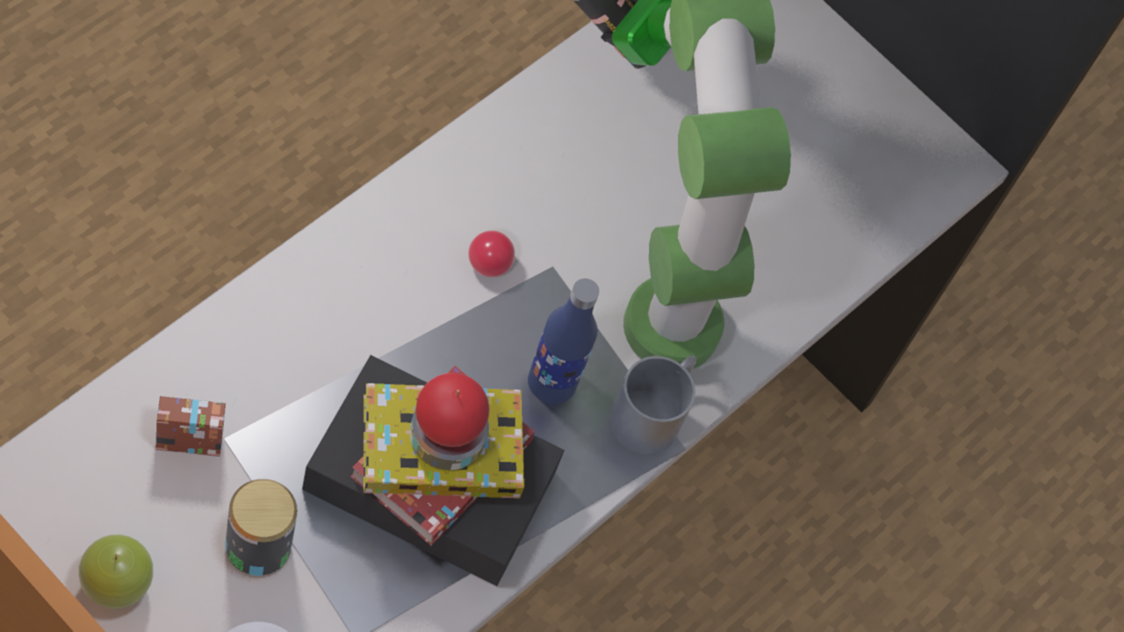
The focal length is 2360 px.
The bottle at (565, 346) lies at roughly 9 ft from the camera.
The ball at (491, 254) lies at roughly 9 ft from the camera.
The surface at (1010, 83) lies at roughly 10 ft from the camera.
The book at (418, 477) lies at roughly 8 ft from the camera.
